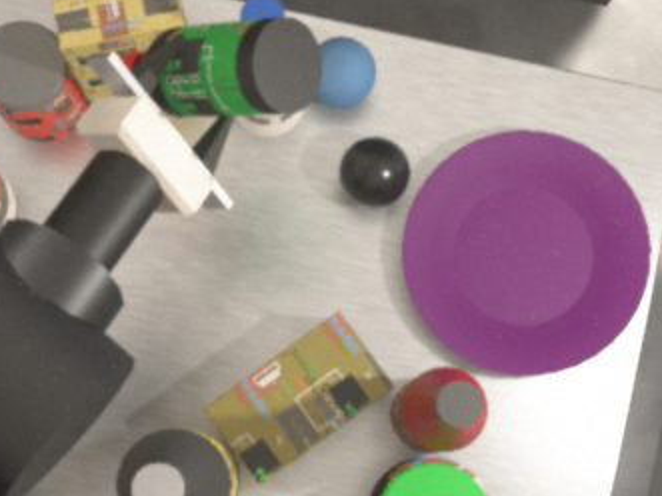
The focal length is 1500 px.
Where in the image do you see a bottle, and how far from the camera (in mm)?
(171, 485), 878 mm

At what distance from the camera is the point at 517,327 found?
1.194m

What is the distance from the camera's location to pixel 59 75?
1.109 metres

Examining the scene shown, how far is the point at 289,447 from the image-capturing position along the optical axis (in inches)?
43.99

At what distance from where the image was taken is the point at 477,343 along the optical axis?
118.1 centimetres

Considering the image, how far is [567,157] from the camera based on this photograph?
1.201 m

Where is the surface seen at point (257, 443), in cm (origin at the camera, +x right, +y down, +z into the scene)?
(-5.6, 14.6, 111.7)

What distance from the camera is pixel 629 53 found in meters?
1.910

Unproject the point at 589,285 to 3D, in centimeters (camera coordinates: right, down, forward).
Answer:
(20.5, 3.0, 120.0)

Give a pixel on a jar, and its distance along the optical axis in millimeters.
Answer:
(31, 81), 1107 millimeters

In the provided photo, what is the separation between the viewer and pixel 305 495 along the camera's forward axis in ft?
3.859

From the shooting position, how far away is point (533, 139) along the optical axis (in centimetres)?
119.8
